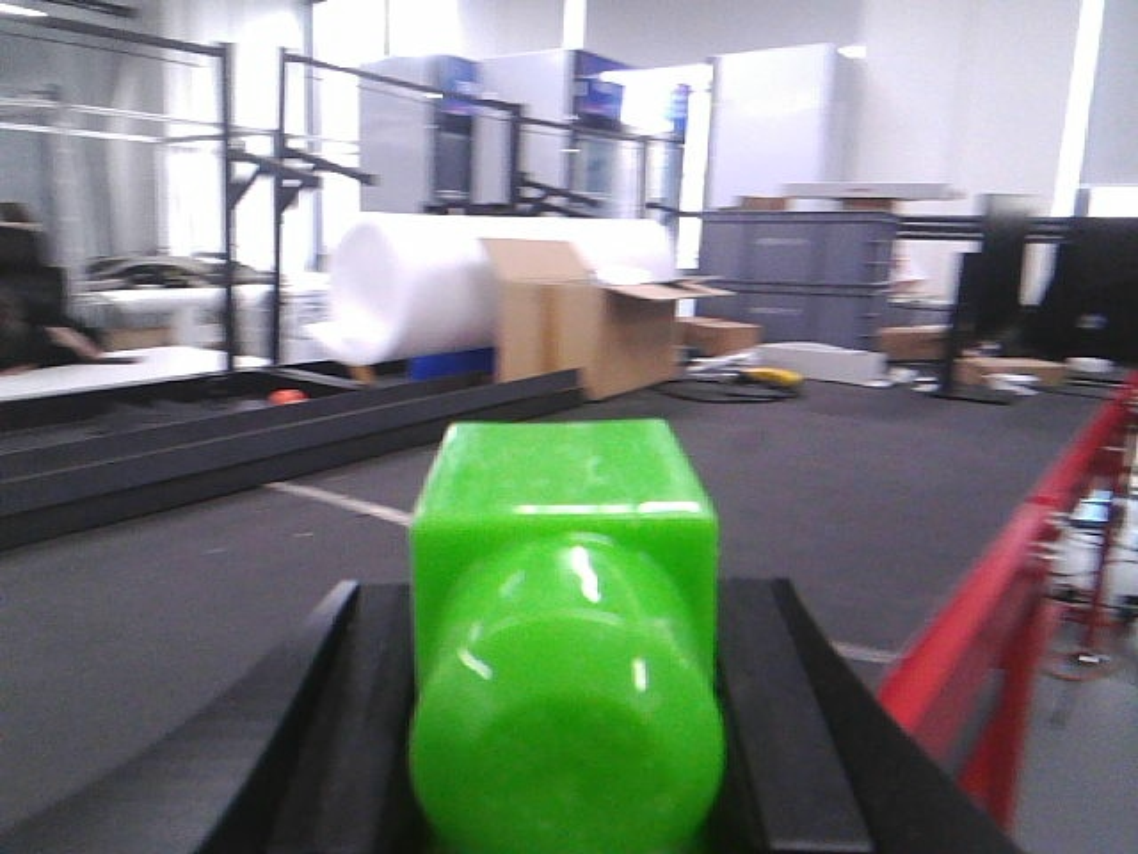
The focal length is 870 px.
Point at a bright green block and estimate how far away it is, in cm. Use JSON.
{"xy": [566, 730], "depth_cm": 8.5}
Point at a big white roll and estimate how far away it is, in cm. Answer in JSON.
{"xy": [413, 292], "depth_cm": 196.5}
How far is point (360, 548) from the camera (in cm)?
101.1
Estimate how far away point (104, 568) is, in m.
0.952
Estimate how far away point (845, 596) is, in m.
0.909
